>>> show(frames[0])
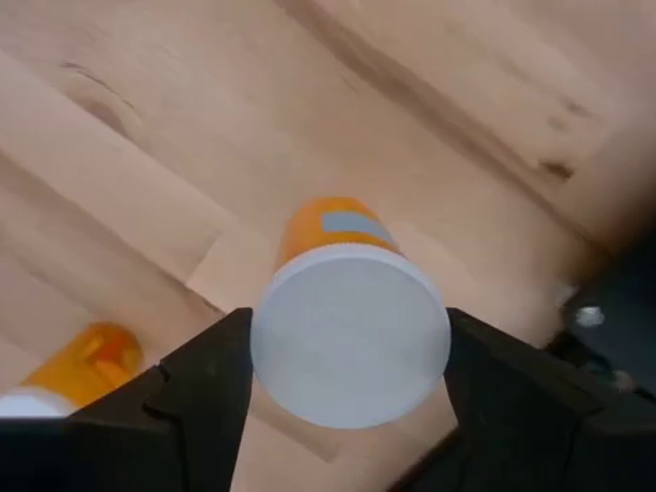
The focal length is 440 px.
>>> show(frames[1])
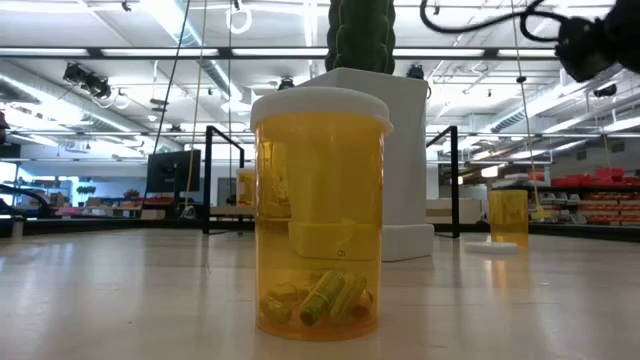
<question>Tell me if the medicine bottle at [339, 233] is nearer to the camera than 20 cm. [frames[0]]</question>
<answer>Yes.</answer>
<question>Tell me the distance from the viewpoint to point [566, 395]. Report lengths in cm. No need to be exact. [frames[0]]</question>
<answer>I'd say 6 cm.</answer>
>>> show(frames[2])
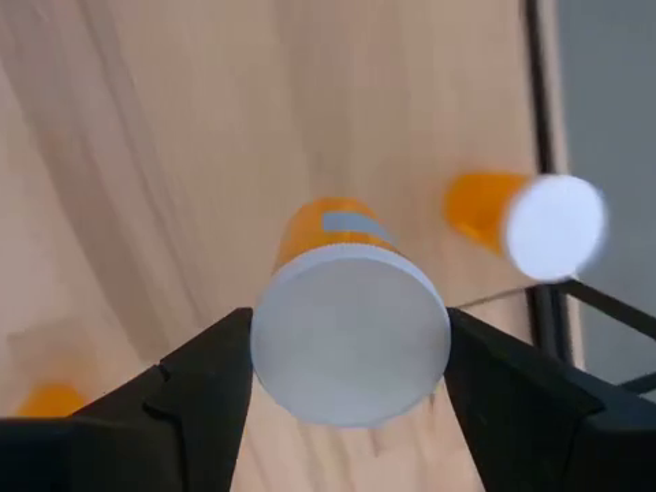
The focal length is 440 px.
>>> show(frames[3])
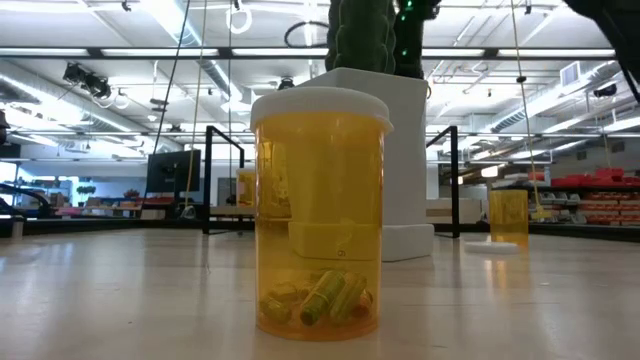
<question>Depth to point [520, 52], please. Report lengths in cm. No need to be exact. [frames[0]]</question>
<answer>Point [520, 52] sits about 18 cm away.</answer>
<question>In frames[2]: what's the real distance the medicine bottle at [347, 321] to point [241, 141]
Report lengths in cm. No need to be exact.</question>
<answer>The distance is about 15 cm.</answer>
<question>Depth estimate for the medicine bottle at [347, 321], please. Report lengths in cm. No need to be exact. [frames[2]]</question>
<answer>Estimated at 9 cm.</answer>
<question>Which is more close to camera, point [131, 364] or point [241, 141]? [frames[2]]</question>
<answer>point [241, 141]</answer>
